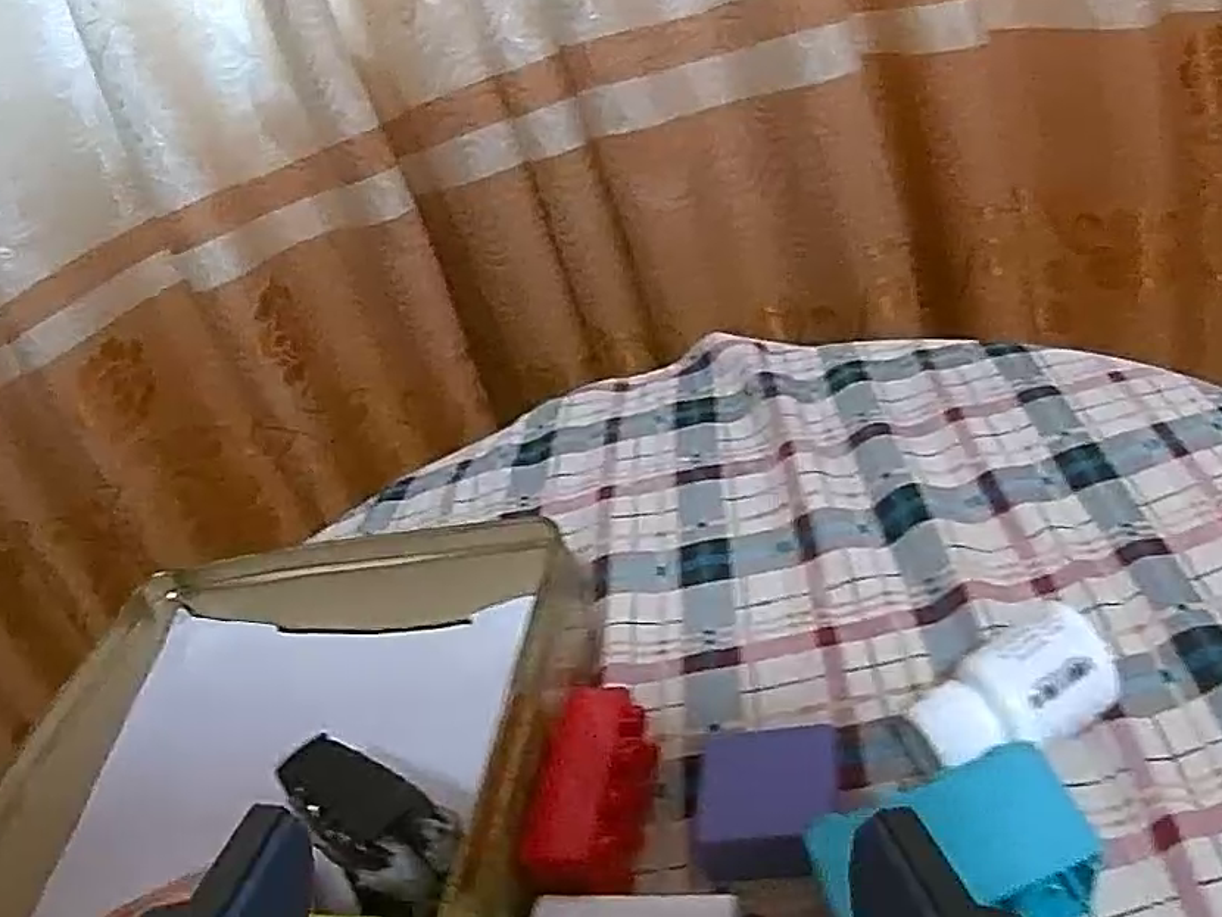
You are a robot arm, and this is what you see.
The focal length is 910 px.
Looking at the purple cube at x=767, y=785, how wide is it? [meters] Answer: The purple cube at x=767, y=785: about 0.038 m.
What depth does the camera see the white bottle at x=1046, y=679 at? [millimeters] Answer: It's roughly 212 mm from the lens.
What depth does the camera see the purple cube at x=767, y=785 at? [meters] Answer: Approximately 0.236 m.
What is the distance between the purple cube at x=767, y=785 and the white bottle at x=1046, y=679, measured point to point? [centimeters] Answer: ~8.0 cm
